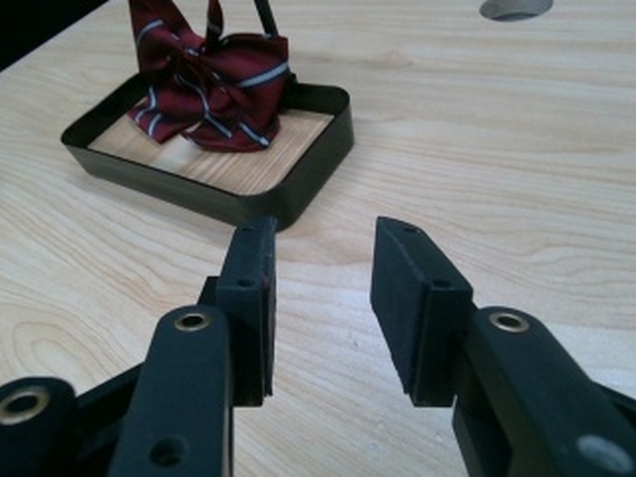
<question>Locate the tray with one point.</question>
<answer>(267, 199)</answer>
